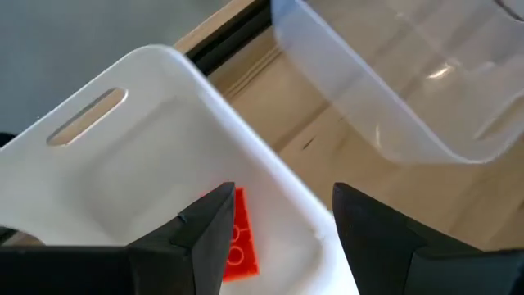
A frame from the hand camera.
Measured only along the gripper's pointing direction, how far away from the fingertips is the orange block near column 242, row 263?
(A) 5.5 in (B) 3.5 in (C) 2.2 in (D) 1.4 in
(C)
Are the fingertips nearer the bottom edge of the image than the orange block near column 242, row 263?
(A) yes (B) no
(B)
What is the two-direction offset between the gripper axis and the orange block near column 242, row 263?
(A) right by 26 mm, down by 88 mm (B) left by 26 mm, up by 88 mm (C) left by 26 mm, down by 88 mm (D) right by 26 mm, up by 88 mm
(C)
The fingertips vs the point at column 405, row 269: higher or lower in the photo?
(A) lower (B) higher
(B)
